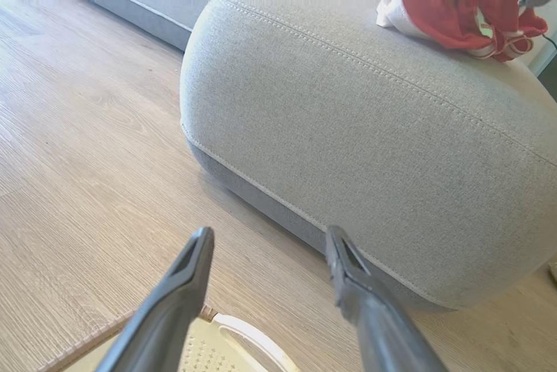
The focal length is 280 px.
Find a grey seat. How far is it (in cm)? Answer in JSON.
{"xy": [374, 145], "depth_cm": 33.1}
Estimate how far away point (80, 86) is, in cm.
69.9
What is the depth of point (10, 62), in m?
0.69
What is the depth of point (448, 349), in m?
0.47
